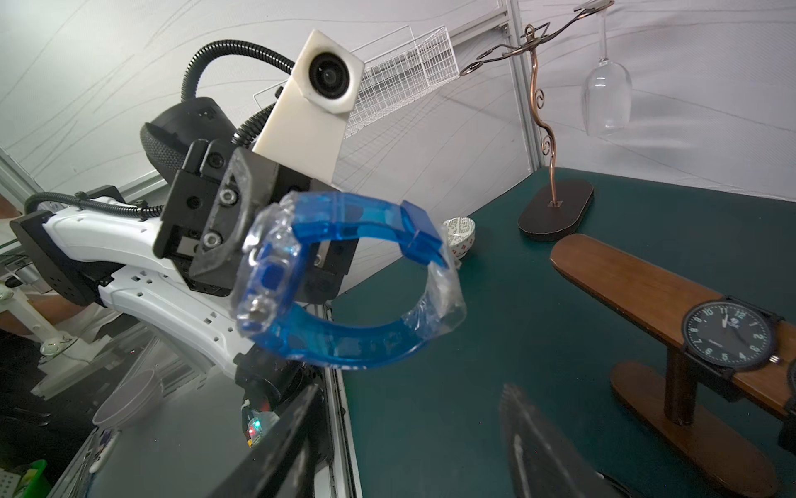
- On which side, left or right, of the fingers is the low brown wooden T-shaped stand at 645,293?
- I'm going with right.
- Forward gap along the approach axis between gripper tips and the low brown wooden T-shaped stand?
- That'd be 0.122m.
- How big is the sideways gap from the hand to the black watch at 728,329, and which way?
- About 0.200m to the right, I think.
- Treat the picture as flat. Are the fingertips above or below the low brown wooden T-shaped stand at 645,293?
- In the picture, the fingertips are below the low brown wooden T-shaped stand at 645,293.
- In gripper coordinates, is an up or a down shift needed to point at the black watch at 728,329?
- In gripper coordinates, pointing straight at the black watch at 728,329 requires the gripper to move down.
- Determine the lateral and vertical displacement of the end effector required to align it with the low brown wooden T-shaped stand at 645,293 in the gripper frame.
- Move the gripper 0.189m to the right and 0.046m down.
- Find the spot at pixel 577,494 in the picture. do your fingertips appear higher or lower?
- The fingertips are higher in the picture.
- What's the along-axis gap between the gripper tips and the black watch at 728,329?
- 0.073m or so.
